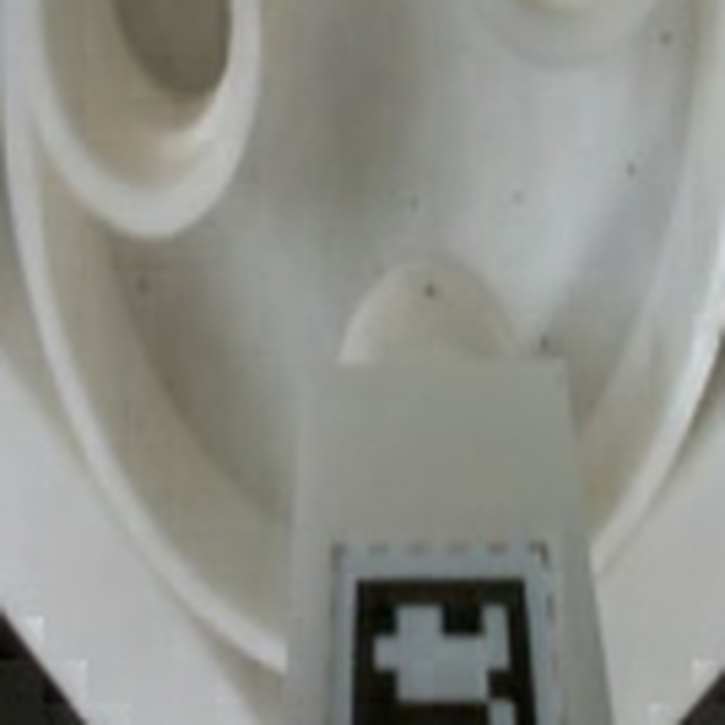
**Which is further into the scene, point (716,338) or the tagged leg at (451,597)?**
Point (716,338).

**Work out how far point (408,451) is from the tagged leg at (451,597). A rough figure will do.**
1 cm.

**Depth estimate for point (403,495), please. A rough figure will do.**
9 cm.

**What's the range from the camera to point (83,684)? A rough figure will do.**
14 cm.

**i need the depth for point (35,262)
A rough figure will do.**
12 cm.

